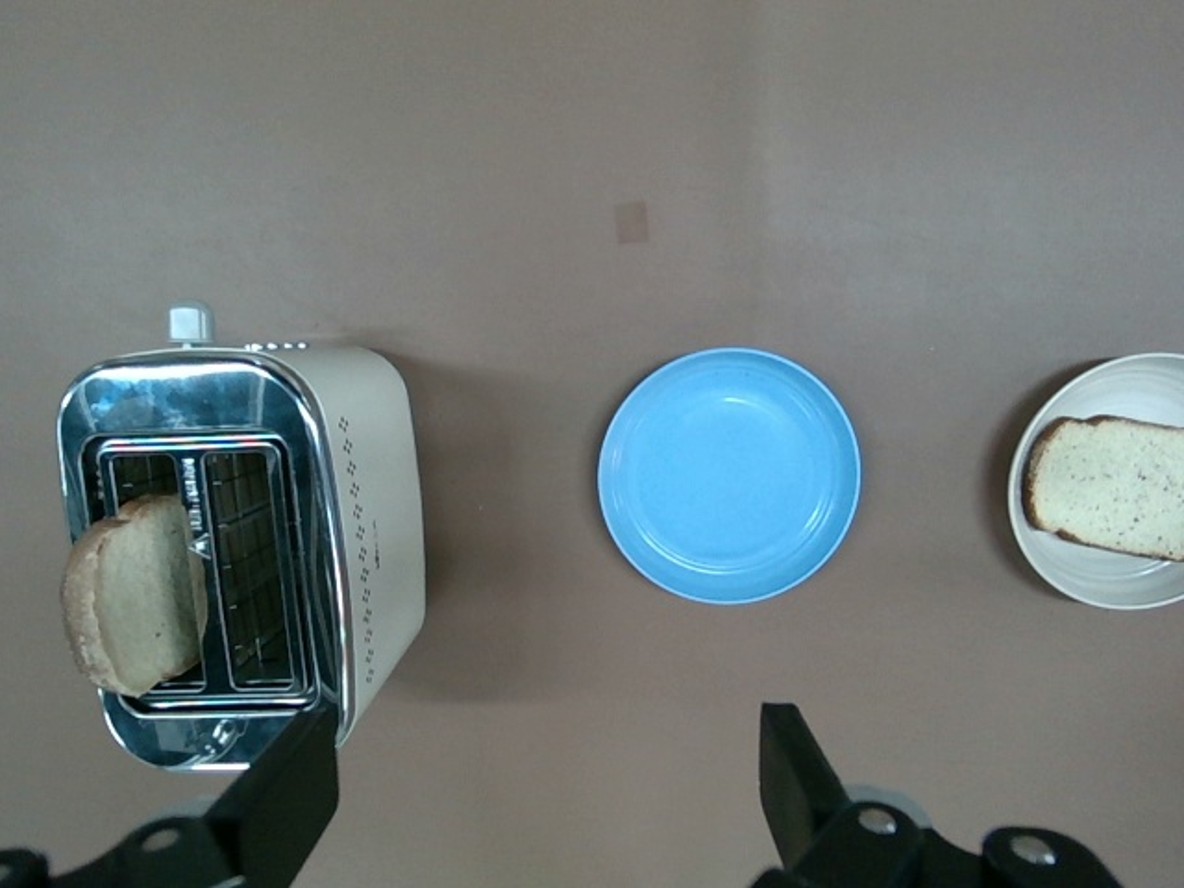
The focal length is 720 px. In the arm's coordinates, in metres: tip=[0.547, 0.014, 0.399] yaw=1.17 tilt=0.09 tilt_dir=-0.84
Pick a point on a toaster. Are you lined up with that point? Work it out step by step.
Toaster: at (361, 537)
Going straight down, the gripper lands at: (605, 446)
Offset right in the image ≈ -0.143 m
Offset up in the image ≈ -0.031 m
Image right, in the arm's axes = (cos(yaw), sin(yaw)) = (cos(1.17), sin(1.17)) = (0.390, 0.921)
Image up, in the arm's axes = (-sin(yaw), cos(yaw)) = (-0.921, 0.390)
Move = offset right × image right + offset up × image up = -0.143 × (0.390, 0.921) + (-0.031) × (-0.921, 0.390) = (-0.027, -0.144) m
Target = tip + move = (0.547, 0.014) + (-0.027, -0.144) = (0.520, -0.130) m
Distance to move = √((-0.027)² + (-0.144)²) = 0.147 m
Lined up (within 0.02 m)? 0.147 ≥ 0.02, so no
